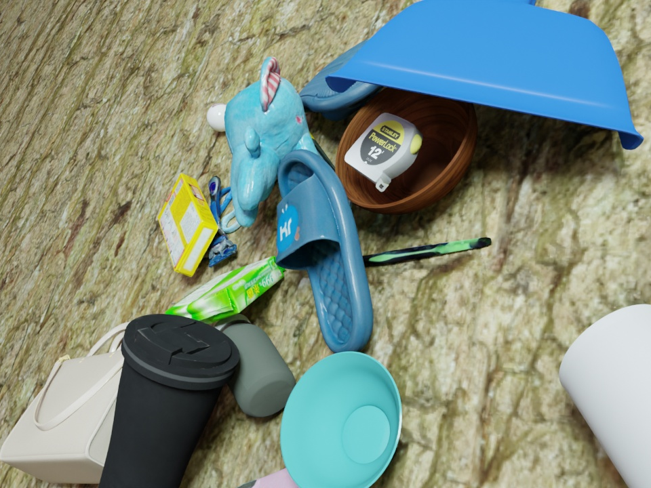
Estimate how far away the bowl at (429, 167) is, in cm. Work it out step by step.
Edges: (337, 151), (474, 151)
True span parallel to the image plane ≈ 13.3 cm
Span in pixels = 474 − 337 = 137 px
Focal length ≈ 620 px
Depth = focal length × true span / span in pixels = 620 × 13.3 / 137 = 60.2 cm
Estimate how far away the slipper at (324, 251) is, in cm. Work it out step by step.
Edges: (297, 149), (341, 351)
True span parallel to the image plane ≈ 19.9 cm
Span in pixels = √((341 − 297)² + (351 − 149)²) = 207 px
Depth = focal length × true span / span in pixels = 620 × 19.9 / 207 = 59.6 cm
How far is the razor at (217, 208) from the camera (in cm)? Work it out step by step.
Edges: (216, 176), (215, 265)
True span parallel to the image plane ≈ 11.4 cm
Span in pixels = √((216 − 215)² + (265 − 176)²) = 89 px
Depth = focal length × true span / span in pixels = 620 × 11.4 / 89 = 79.4 cm
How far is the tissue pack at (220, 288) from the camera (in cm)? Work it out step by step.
Edges: (166, 313), (275, 258)
True span parallel to the image plane ≈ 13.2 cm
Span in pixels = √((275 − 166)² + (313 − 258)²) = 122 px
Depth = focal length × true span / span in pixels = 620 × 13.2 / 122 = 67.1 cm
